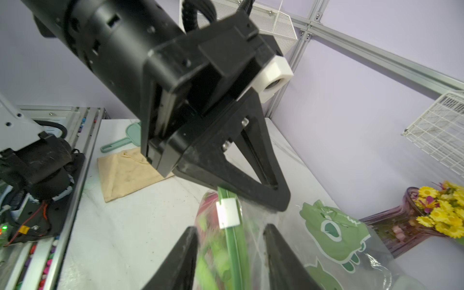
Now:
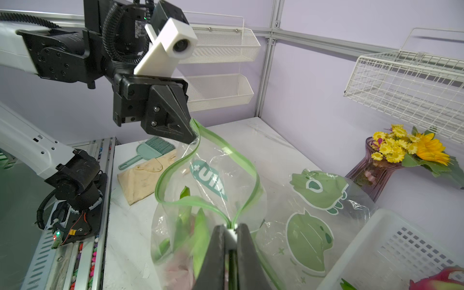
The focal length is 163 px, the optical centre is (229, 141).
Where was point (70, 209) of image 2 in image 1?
[29, 196]
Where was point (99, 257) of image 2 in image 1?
[54, 269]
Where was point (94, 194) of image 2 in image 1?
[62, 182]
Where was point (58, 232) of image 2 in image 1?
[5, 226]
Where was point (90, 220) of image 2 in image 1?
[52, 215]
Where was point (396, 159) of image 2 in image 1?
[452, 233]
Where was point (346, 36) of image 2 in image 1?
[408, 54]
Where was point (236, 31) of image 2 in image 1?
[270, 13]
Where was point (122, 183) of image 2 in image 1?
[102, 171]
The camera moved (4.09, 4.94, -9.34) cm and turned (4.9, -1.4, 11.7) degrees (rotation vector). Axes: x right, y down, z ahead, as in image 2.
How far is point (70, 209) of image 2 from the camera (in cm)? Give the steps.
In image 1: (29, 196)
Lens distortion: small
Without the rotation = (29, 196) rotated by (-4.9, 1.4, -11.7) degrees = (47, 250)
Disparity in y = 250 - 209 = 41 px
Pixels from centre = 250 - 141 = 109 px
Depth = (focal length * move down - pixels from centre * move ahead) / disparity = (163 * 4.94 - 109 * (-9.34)) / 41 = (805.22 - (-1018.06)) / 41 = 1823.28 / 41 = 44.5 cm
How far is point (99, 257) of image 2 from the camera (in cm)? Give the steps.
In image 1: (54, 269)
Lens distortion: small, but non-square pixels can throw off triangulation
Depth by eye: about 36.6 cm
